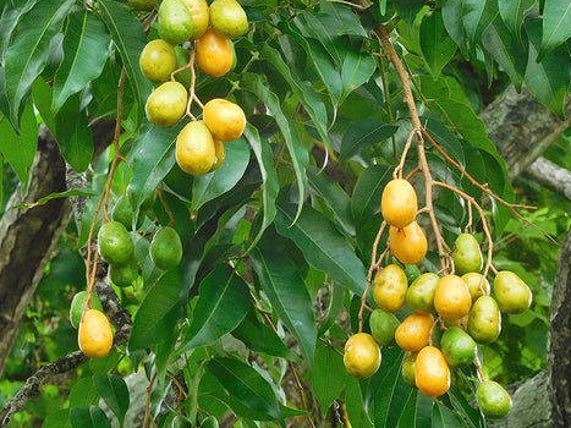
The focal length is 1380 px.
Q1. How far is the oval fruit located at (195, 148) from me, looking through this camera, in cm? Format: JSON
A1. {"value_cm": 89.0}

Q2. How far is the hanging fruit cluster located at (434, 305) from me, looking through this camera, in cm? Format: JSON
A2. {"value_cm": 94.0}

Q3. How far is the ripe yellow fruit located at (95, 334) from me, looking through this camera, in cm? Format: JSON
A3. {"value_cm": 97.3}

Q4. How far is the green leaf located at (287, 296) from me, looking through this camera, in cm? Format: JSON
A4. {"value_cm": 99.9}

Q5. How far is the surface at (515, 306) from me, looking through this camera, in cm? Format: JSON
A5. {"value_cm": 97.3}

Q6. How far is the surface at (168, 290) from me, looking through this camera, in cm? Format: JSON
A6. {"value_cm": 103.1}

